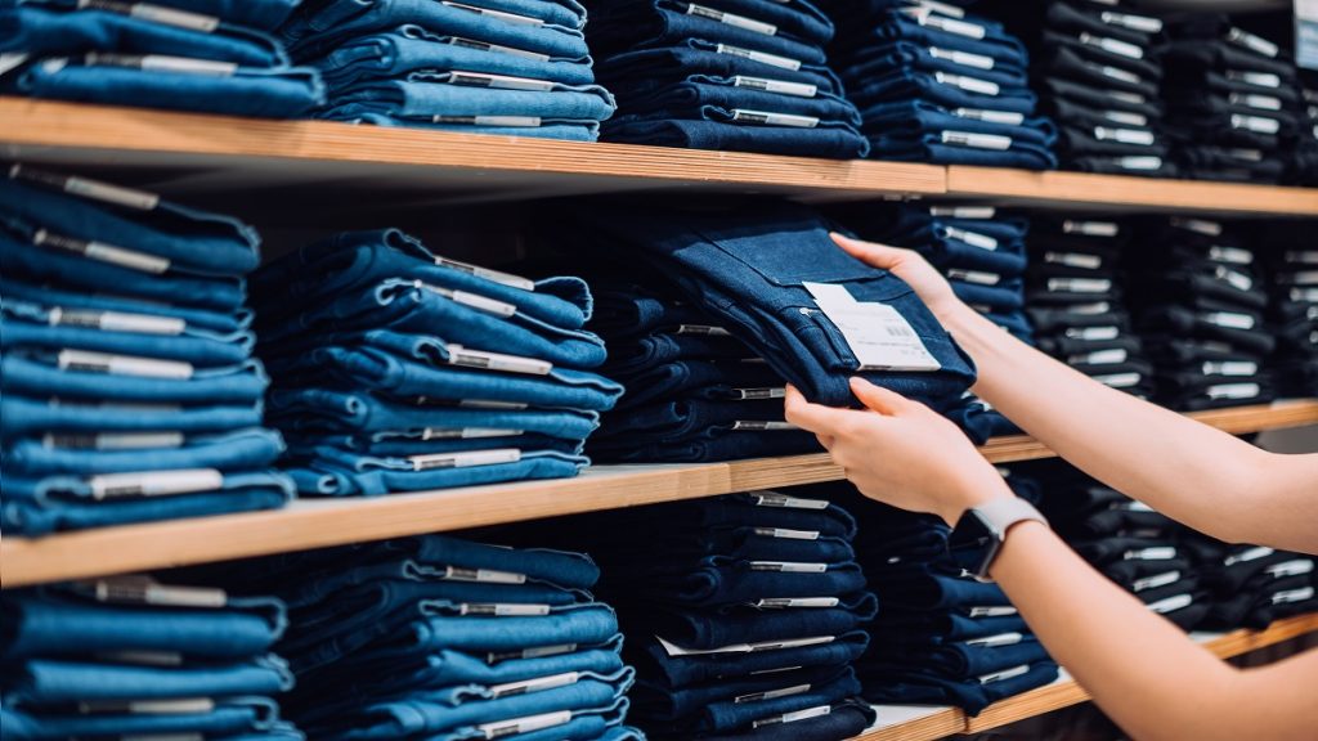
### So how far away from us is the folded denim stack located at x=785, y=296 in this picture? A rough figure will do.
1.4 metres

